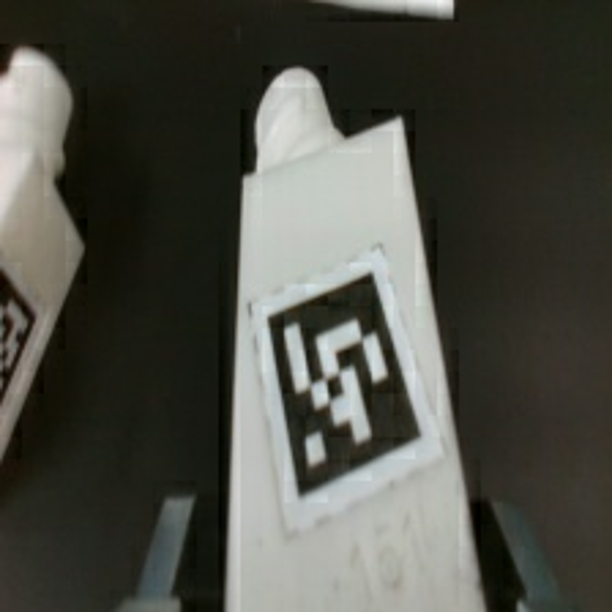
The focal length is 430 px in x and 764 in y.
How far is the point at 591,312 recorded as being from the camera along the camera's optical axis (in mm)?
159

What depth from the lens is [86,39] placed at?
185mm

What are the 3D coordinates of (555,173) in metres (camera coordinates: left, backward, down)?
(-0.099, -0.175, -0.029)

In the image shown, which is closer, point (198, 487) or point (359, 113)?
point (198, 487)

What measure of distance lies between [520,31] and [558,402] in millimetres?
99

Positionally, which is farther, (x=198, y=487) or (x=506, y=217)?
(x=506, y=217)

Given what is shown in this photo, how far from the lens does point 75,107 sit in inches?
6.92

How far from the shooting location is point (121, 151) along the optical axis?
17.1 cm

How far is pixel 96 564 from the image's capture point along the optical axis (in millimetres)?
133

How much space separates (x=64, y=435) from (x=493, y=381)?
0.476ft

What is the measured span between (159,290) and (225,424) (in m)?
0.038

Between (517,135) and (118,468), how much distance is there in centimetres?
16.8

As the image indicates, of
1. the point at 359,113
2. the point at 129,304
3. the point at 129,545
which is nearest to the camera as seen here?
the point at 129,545

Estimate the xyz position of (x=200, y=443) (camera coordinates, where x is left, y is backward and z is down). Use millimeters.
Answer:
(36, -143, 27)

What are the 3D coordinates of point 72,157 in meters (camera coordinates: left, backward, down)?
(0.093, -0.169, -0.032)

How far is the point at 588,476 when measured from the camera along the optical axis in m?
0.145

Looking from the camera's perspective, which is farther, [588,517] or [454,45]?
[454,45]

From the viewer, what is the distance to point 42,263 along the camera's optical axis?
5.47 inches

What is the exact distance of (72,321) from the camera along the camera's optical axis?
152 millimetres

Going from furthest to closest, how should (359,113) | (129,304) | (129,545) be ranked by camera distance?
(359,113) > (129,304) > (129,545)

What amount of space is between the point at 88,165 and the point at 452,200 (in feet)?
0.466

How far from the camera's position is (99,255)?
15.9 centimetres
